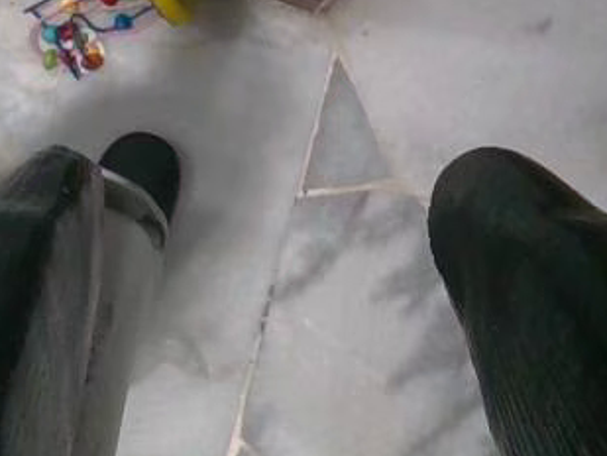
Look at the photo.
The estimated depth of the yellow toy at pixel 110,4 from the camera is 62.1 cm.
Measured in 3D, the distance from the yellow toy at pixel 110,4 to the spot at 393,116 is 24.6 cm.
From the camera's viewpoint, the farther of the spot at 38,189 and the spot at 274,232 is the spot at 274,232.
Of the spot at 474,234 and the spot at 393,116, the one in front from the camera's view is the spot at 474,234.
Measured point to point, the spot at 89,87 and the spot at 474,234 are 58.0 cm apart.
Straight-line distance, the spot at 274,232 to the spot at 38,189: 58.8 cm.
